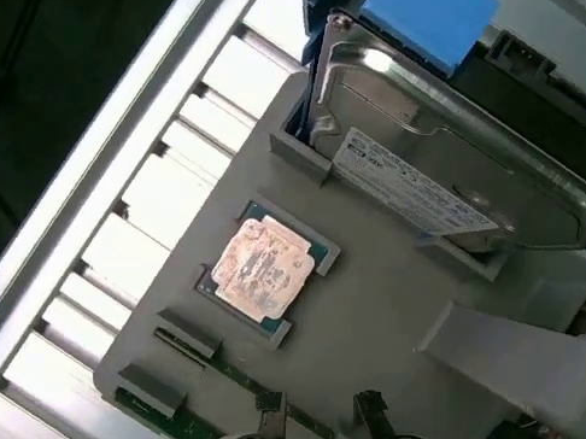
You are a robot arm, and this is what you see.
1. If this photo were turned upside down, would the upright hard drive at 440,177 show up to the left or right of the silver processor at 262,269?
left
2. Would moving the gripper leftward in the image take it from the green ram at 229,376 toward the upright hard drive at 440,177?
no
